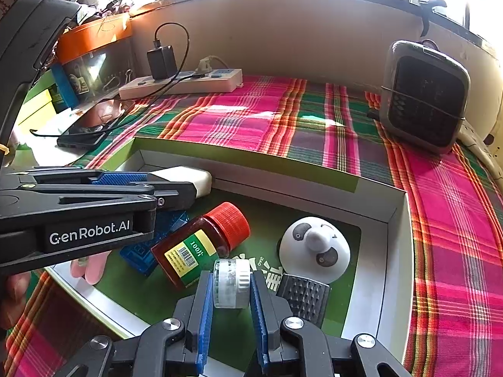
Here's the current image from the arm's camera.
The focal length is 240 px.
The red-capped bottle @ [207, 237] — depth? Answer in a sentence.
Along the camera's viewing axis, the red-capped bottle @ [207, 237] is 5.1 in out.
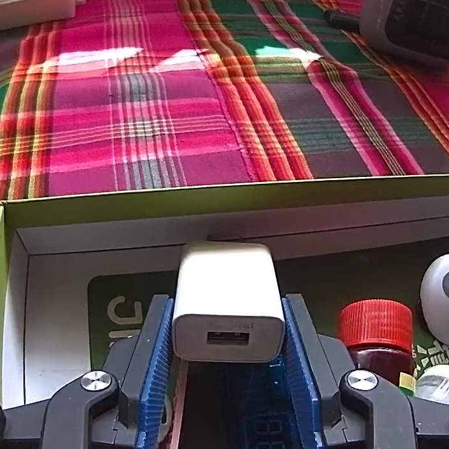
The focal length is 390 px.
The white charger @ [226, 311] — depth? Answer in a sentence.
Along the camera's viewing axis, the white charger @ [226, 311] is 4.3 in out.
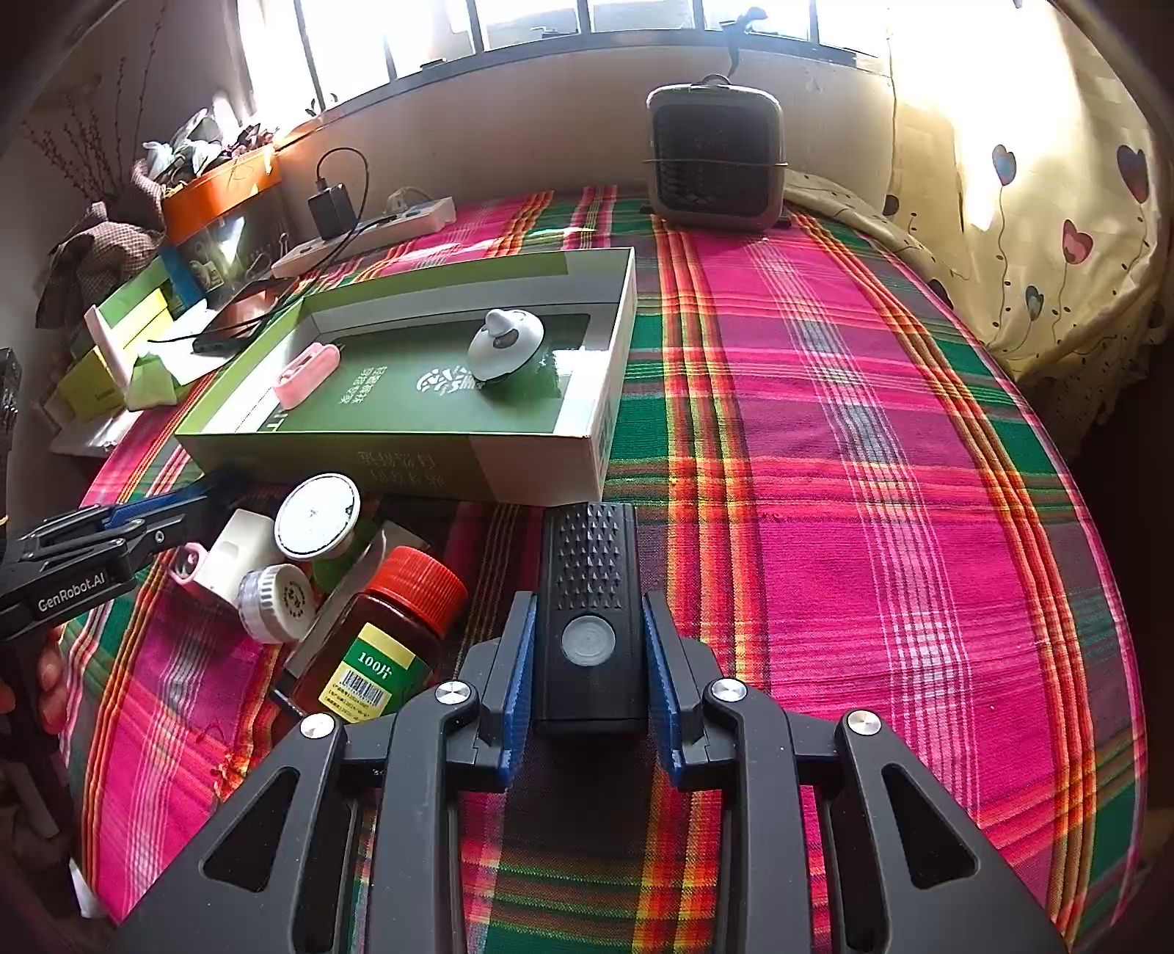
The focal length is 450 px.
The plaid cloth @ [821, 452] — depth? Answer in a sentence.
Along the camera's viewing axis, the plaid cloth @ [821, 452] is 6.3 in out.
